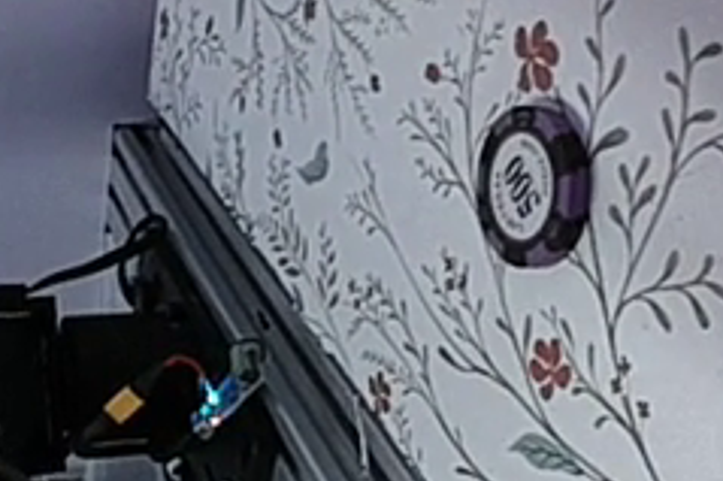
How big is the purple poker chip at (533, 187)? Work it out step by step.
Actual size: about 3.9 cm
Edge pixels: (533, 104), (533, 267)
Size in the image = 267 - 104 = 163 px
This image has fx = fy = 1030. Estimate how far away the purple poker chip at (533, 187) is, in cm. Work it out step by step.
Distance = focal length * actual size / size in the image = 1030 * 3.9 / 163 = 24.6 cm
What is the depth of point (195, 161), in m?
0.512
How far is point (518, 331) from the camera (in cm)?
26.0
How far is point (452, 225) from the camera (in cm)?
28.6
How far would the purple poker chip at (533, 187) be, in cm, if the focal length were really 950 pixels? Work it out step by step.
Distance = focal length * actual size / size in the image = 950 * 3.9 / 163 = 22.7 cm
